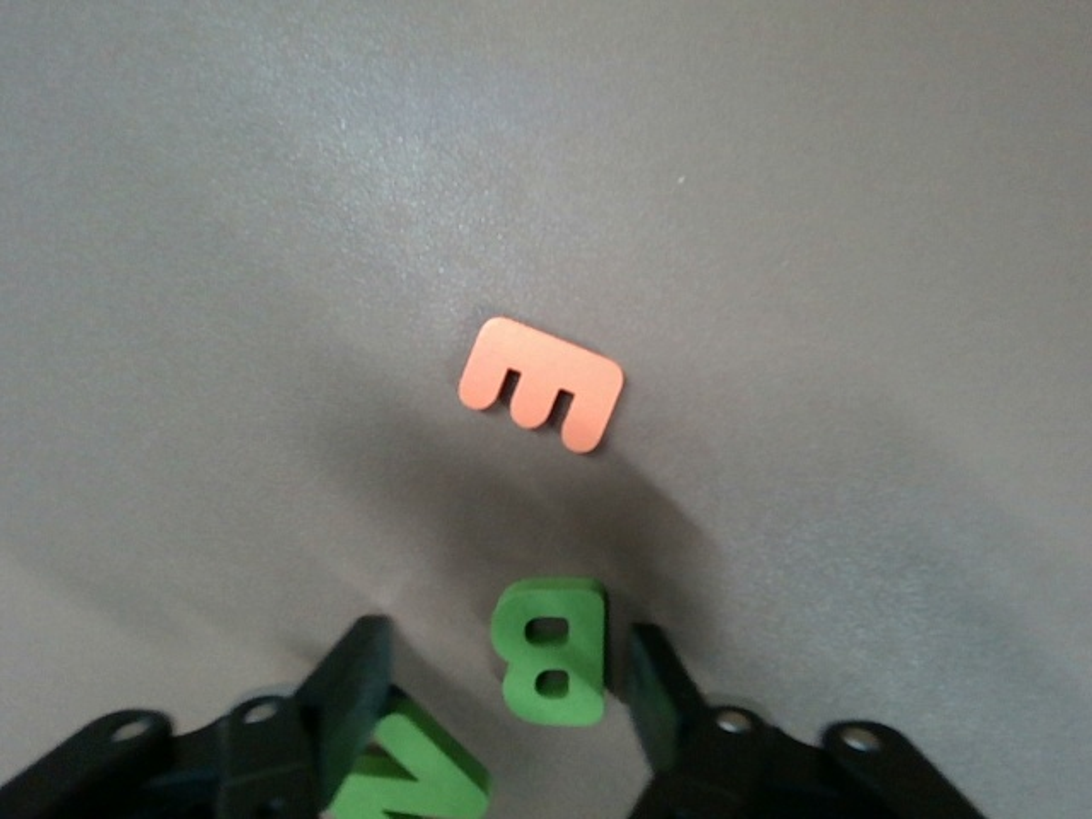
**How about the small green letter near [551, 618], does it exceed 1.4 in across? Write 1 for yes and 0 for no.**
0

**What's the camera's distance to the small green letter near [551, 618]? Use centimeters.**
14.9 cm

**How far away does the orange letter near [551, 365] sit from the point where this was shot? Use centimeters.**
13.7 cm

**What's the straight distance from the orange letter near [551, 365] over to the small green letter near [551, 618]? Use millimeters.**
57 mm

